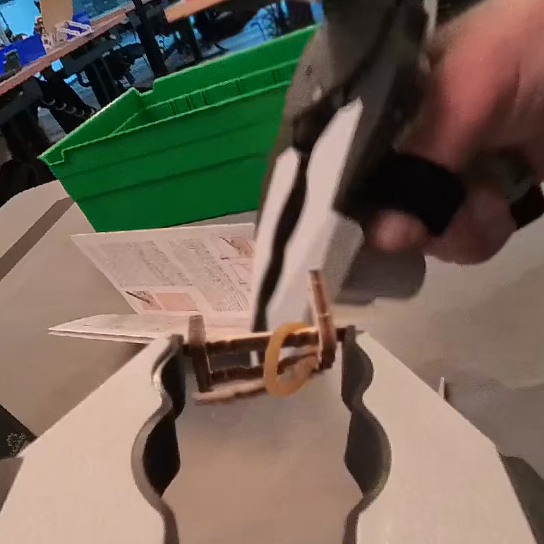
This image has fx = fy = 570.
Checking the green bin located at (171, 144) against the spot at (413, 223), the one with less depth is the spot at (413, 223).
The depth of the spot at (209, 65) is 72.9 cm.
The direct distance between the green bin located at (171, 144) and the spot at (92, 464) works out to 49.3 cm.
Ranking the spot at (50, 294) and the spot at (92, 464) by depth, the farther comes out as the spot at (50, 294).
The scene depth at the spot at (231, 450) is 29.1 cm.
In this image, the depth of the spot at (20, 82) is roughly 293.2 cm.
The distance from the spot at (209, 65) to the spot at (231, 450) is 54.5 cm.
The range from the camera to the spot at (50, 6) is 366.3 cm.
